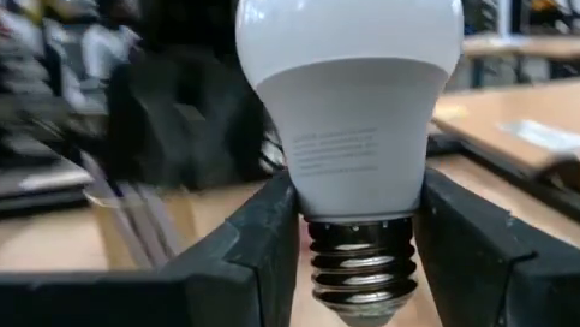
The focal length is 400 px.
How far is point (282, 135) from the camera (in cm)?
9.9
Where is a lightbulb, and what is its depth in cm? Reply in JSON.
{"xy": [348, 28], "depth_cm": 8.3}
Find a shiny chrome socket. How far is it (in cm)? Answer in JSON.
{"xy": [364, 266], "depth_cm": 9.0}
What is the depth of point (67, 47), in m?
0.183
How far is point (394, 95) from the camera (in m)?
0.088
